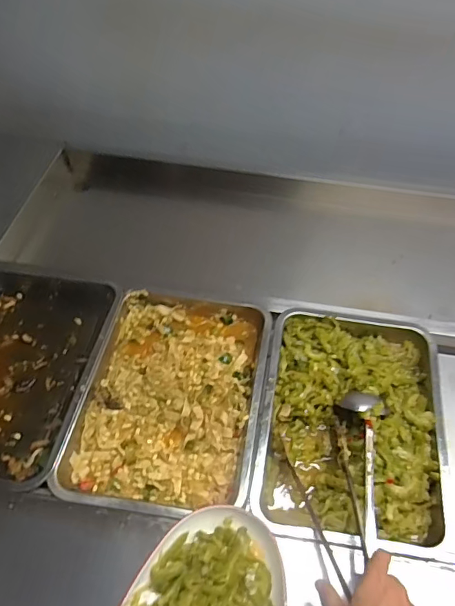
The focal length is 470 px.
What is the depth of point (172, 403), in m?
0.680
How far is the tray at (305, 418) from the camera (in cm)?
69.4
